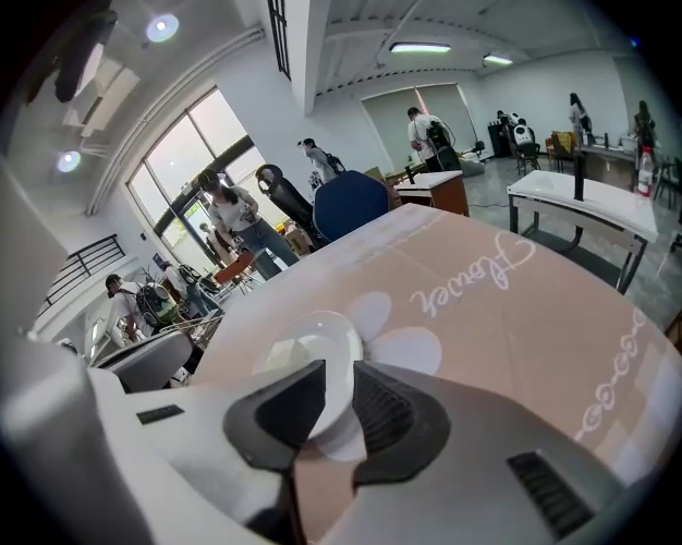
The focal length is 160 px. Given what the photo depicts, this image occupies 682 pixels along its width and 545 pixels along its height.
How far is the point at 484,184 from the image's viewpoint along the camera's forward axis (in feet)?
7.608

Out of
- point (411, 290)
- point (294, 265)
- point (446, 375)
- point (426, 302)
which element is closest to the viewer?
point (446, 375)

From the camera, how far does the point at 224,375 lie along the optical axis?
21.1cm

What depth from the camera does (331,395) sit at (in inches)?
4.95

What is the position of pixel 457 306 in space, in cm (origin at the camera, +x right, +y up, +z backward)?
(11.1, -3.2, -13.6)

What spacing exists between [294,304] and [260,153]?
3.860 meters

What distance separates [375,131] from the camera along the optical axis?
2895 mm

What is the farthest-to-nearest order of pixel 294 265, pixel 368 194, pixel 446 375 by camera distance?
pixel 368 194 → pixel 294 265 → pixel 446 375

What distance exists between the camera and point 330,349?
17.1 centimetres

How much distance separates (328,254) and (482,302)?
1.042 ft

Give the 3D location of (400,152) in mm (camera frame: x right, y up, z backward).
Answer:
(1331, 2739, -3165)

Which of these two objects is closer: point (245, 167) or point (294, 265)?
point (294, 265)

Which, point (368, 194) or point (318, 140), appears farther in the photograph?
point (318, 140)

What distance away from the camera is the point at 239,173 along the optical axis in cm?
302.8

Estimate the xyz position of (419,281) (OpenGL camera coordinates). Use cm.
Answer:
(9.5, -1.1, -18.7)

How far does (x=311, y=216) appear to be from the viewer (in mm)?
1090

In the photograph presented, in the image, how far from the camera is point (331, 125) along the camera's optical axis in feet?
8.943

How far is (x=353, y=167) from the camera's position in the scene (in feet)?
10.347

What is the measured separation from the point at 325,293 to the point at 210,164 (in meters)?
4.463

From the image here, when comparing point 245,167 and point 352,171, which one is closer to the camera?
point 352,171

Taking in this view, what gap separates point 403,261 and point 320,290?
0.472ft

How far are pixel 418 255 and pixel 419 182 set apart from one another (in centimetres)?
148.8

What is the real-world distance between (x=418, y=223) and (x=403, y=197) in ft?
5.368
